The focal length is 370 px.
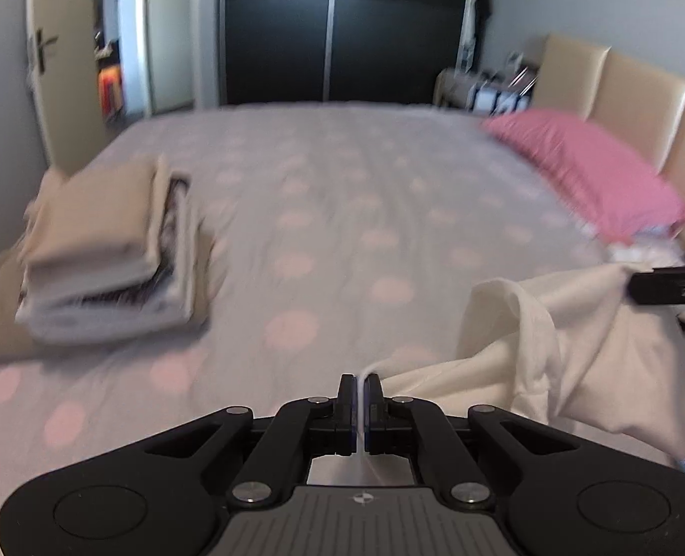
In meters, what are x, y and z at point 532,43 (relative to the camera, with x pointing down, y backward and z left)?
(-1.323, -1.582, -1.018)

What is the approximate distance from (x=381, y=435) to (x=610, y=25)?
184.2 centimetres

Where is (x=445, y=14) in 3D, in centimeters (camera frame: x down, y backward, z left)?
(-171.4, -191.0, -62.6)

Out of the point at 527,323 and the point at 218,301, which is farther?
the point at 218,301

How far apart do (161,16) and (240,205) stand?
9.624 feet

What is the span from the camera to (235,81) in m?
2.067

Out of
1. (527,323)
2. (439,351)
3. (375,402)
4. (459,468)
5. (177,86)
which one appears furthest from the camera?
(177,86)

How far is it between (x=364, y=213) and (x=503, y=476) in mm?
747

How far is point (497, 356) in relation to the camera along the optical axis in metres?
0.157

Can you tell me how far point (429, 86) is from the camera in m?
2.210

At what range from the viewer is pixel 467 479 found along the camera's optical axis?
0.060 metres

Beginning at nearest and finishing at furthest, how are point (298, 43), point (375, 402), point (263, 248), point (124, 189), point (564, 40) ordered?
point (375, 402), point (124, 189), point (263, 248), point (564, 40), point (298, 43)

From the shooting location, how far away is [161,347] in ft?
1.585

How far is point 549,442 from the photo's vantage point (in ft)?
0.238

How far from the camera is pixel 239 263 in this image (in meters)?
0.640

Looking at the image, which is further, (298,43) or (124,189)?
(298,43)

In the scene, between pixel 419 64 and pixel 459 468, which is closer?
pixel 459 468

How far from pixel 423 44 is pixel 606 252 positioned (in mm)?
1932

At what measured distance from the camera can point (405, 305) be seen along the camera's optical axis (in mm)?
582

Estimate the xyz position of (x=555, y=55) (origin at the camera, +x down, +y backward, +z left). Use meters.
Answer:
(-1.065, -1.318, -0.968)

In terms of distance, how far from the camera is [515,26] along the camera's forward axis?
1.683 m

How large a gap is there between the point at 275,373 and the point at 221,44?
222.9cm

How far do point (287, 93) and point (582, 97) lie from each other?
1.701 m
